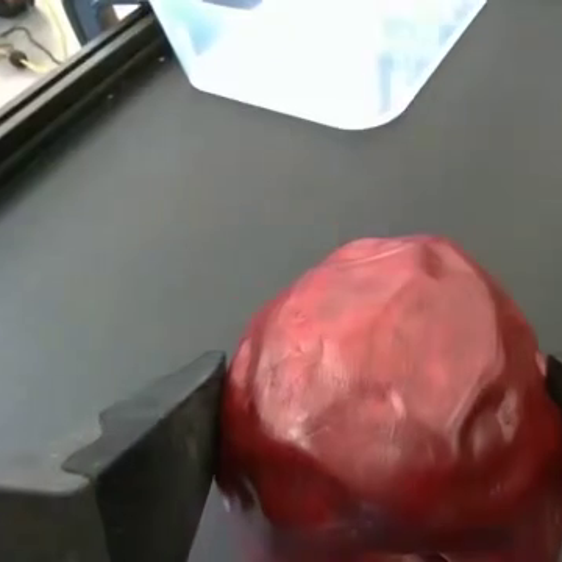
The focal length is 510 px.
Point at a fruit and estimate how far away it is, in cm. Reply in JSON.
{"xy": [394, 383], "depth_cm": 7.8}
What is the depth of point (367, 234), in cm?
18.2
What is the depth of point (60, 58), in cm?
197.9
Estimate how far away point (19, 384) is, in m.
0.16
